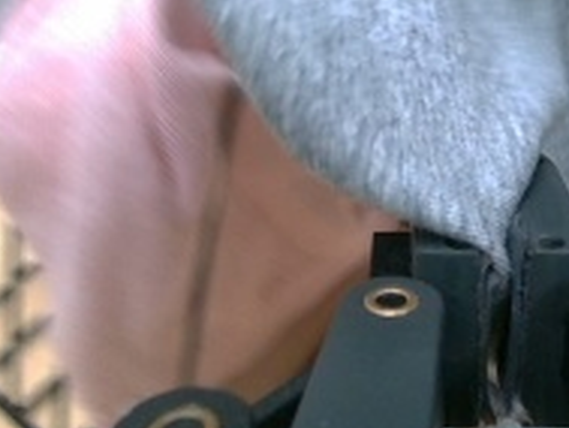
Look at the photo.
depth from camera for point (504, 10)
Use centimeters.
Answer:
9.2 cm
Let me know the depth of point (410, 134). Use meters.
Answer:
0.087 m
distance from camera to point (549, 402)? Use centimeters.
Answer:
8.2 cm
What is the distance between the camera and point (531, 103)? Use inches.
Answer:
3.5 in
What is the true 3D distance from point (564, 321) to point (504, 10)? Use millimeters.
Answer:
46 mm
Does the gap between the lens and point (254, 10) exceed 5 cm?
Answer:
yes
